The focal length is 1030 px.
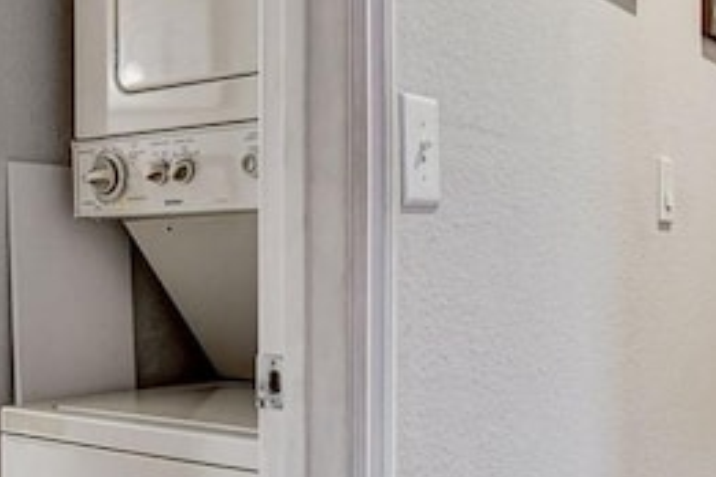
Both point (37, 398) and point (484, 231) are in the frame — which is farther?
point (37, 398)

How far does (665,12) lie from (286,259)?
1054 mm

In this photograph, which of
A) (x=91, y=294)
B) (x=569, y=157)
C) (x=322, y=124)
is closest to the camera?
(x=322, y=124)

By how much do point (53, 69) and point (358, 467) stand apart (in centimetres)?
104

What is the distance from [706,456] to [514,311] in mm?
869

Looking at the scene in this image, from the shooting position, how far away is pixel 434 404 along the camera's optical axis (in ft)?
3.90

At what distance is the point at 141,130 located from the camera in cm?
165

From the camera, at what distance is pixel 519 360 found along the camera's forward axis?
4.47 feet

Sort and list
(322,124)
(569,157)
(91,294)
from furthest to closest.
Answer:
(91,294), (569,157), (322,124)

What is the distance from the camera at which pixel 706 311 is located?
2.03 metres

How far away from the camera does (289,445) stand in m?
1.12

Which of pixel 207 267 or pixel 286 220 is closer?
pixel 286 220

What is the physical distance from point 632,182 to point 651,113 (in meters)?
0.16

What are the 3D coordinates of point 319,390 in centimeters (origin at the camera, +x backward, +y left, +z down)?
(-110, 4, 16)

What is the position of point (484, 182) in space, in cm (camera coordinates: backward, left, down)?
(-129, -16, -7)

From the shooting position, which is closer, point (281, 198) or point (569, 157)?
point (281, 198)

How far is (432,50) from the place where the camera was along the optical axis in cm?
120

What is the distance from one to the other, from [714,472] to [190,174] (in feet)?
3.98

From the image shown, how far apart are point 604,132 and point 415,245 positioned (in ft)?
1.96

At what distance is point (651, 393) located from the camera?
1770 millimetres

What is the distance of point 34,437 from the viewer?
1550 millimetres

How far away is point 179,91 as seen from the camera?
1595 mm

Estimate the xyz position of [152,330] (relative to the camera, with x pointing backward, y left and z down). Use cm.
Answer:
(-190, 38, 17)
